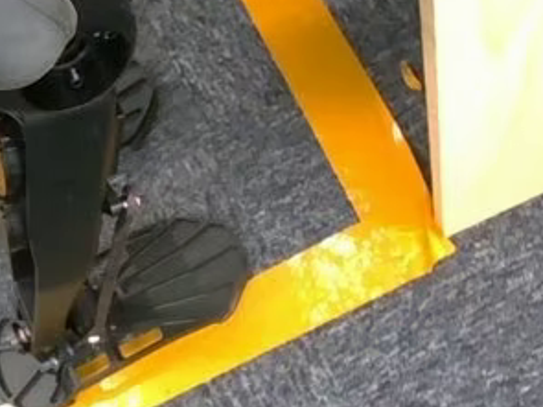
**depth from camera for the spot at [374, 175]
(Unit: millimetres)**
849 millimetres.

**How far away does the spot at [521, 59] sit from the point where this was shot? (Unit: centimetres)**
53.4 centimetres.

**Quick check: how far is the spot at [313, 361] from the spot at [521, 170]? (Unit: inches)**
9.8 inches.

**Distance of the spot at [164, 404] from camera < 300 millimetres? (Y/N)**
N.

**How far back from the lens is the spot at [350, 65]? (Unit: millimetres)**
897 millimetres.

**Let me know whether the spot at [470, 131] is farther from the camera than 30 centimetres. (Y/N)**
Y.

